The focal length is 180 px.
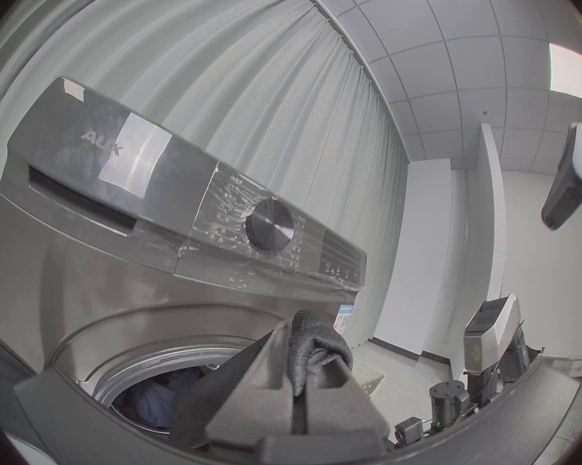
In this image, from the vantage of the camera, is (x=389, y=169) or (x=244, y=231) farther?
(x=389, y=169)

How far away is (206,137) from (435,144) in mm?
3015

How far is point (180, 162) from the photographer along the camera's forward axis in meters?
0.141

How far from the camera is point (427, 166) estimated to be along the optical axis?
2324 millimetres

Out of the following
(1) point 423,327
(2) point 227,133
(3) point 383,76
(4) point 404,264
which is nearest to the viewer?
(2) point 227,133

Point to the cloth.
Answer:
(310, 349)

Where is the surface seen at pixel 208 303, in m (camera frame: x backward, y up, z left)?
(-0.172, -0.076, 0.088)

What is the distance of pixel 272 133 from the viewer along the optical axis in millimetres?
780

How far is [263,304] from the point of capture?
21.5 centimetres

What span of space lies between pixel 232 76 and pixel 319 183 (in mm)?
729

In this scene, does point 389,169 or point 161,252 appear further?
point 389,169

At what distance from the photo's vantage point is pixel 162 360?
0.142m

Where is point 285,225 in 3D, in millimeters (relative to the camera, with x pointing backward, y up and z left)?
(-210, 8, 6)

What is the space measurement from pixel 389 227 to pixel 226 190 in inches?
83.66

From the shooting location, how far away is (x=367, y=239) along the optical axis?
1.516m

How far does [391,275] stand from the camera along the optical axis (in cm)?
217.8

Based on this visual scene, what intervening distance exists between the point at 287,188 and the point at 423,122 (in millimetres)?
2374

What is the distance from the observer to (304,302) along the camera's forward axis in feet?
0.867
